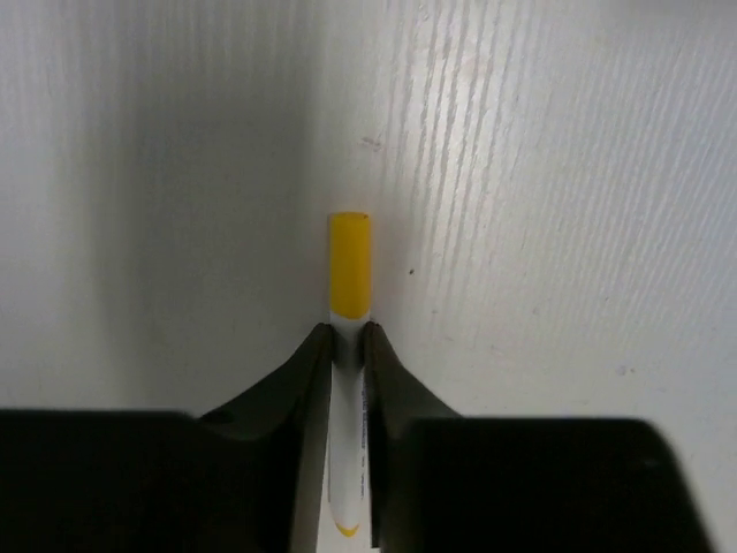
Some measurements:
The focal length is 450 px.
which nearer point (296, 23) or point (716, 466) = Point (296, 23)
depth to point (456, 320) = 15 cm
point (553, 213) depth (from camera) = 14 cm
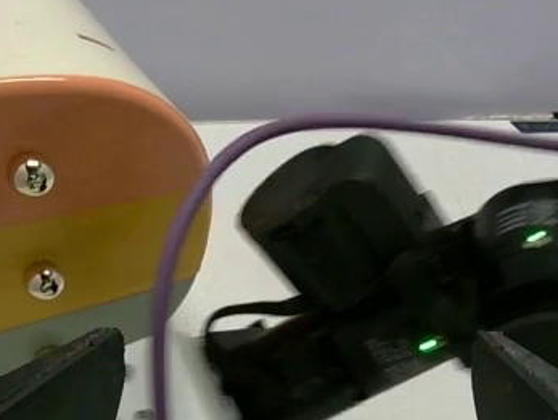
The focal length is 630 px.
which nearer point (516, 118) or point (68, 271) = Point (68, 271)
depth to point (126, 266) = 40 cm
point (388, 197) depth (from camera) = 26 cm
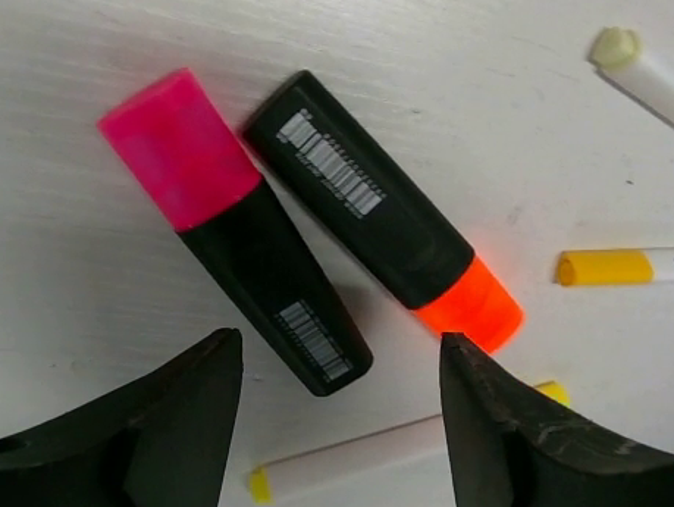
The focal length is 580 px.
which nearer point (433, 285) or point (235, 456) = Point (433, 285)
depth to point (157, 75) = 15 cm
point (383, 31) depth (from camera) = 15 cm
